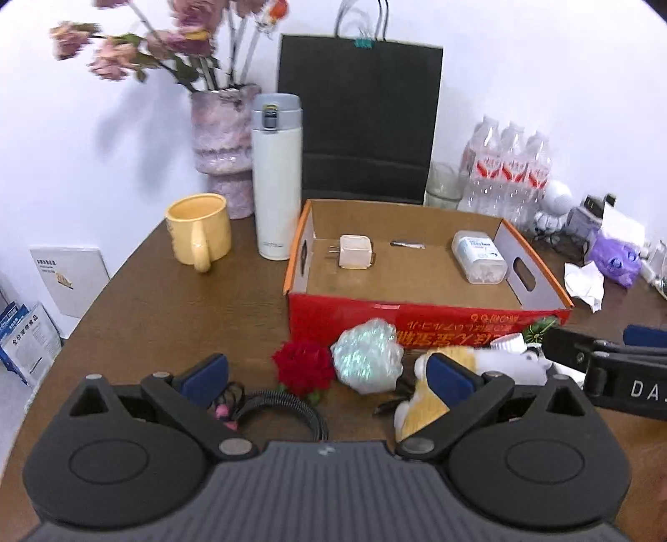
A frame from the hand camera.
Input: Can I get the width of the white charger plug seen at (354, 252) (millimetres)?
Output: 46 mm
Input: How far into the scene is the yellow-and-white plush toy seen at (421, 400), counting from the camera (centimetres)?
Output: 22.7 cm
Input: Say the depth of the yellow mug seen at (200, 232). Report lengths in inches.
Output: 15.2 in
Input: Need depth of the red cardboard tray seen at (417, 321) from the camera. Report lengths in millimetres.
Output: 293 mm
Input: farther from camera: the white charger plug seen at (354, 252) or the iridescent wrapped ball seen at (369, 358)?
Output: the white charger plug
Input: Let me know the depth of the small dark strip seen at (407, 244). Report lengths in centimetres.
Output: 49.9 cm
